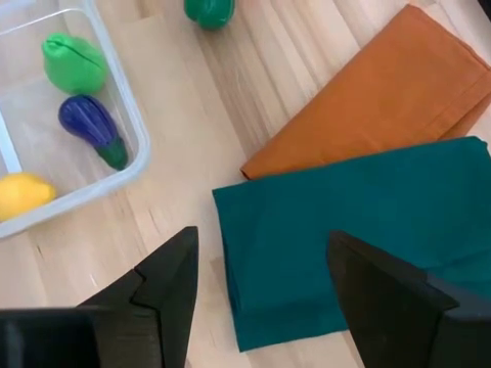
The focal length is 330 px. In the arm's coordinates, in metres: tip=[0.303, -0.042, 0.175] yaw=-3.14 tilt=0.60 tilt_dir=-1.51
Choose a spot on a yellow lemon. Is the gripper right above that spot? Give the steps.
Yellow lemon: at (20, 192)
Going straight down, the gripper lands at: (249, 258)
Error right in the image: about -0.176 m
Error up in the image: about 0.047 m
Image right, in the arm's axes = (cos(yaw), sin(yaw)) = (cos(-3.14), sin(-3.14)) = (-1.000, -0.002)
Image up, in the arm's axes = (-sin(yaw), cos(yaw)) = (0.002, -1.000)
Move = error right * image right + error up * image up = -0.176 * (-1.000, -0.002) + 0.047 * (0.002, -1.000) = (0.176, -0.047) m
Goal = tip + move = (0.303, -0.042) + (0.176, -0.047) = (0.479, -0.089) m
Length of the move = sqrt(0.176^2 + (-0.047)^2) = 0.182 m
Lined up (within 0.02 m)? 0.182 >= 0.02, so no
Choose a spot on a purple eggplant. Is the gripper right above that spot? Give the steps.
Purple eggplant: at (84, 117)
Going straight down, the gripper lands at: (249, 258)
Error right in the image: about -0.135 m
Error up in the image: about 0.112 m
Image right, in the arm's axes = (cos(yaw), sin(yaw)) = (cos(-3.14), sin(-3.14)) = (-1.000, -0.002)
Image up, in the arm's axes = (-sin(yaw), cos(yaw)) = (0.002, -1.000)
Move = error right * image right + error up * image up = -0.135 * (-1.000, -0.002) + 0.112 * (0.002, -1.000) = (0.135, -0.112) m
Goal = tip + move = (0.303, -0.042) + (0.135, -0.112) = (0.438, -0.154) m
Length of the move = sqrt(0.135^2 + (-0.112)^2) = 0.175 m
Lined up (within 0.02 m)? 0.175 >= 0.02, so no
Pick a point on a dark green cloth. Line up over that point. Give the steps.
Dark green cloth: at (418, 198)
Going straight down, the gripper lands at: (249, 258)
Error right in the image: about 0.140 m
Error up in the image: about 0.050 m
Image right, in the arm's axes = (cos(yaw), sin(yaw)) = (cos(-3.14), sin(-3.14)) = (-1.000, -0.002)
Image up, in the arm's axes = (-sin(yaw), cos(yaw)) = (0.002, -1.000)
Move = error right * image right + error up * image up = 0.140 * (-1.000, -0.002) + 0.050 * (0.002, -1.000) = (-0.140, -0.050) m
Goal = tip + move = (0.303, -0.042) + (-0.140, -0.050) = (0.163, -0.092) m
Length of the move = sqrt((-0.140)^2 + (-0.050)^2) = 0.149 m
Already lined up (within 0.02 m)? 0.149 >= 0.02, so no
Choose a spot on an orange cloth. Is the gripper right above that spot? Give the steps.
Orange cloth: at (409, 95)
Going straight down, the gripper lands at: (249, 258)
Error right in the image: about 0.146 m
Error up in the image: about 0.146 m
Image right, in the arm's axes = (cos(yaw), sin(yaw)) = (cos(-3.14), sin(-3.14)) = (-1.000, -0.002)
Image up, in the arm's axes = (-sin(yaw), cos(yaw)) = (0.002, -1.000)
Move = error right * image right + error up * image up = 0.146 * (-1.000, -0.002) + 0.146 * (0.002, -1.000) = (-0.146, -0.146) m
Goal = tip + move = (0.303, -0.042) + (-0.146, -0.146) = (0.157, -0.188) m
Length of the move = sqrt((-0.146)^2 + (-0.146)^2) = 0.206 m
Lined up (within 0.02 m)? 0.206 >= 0.02, so no
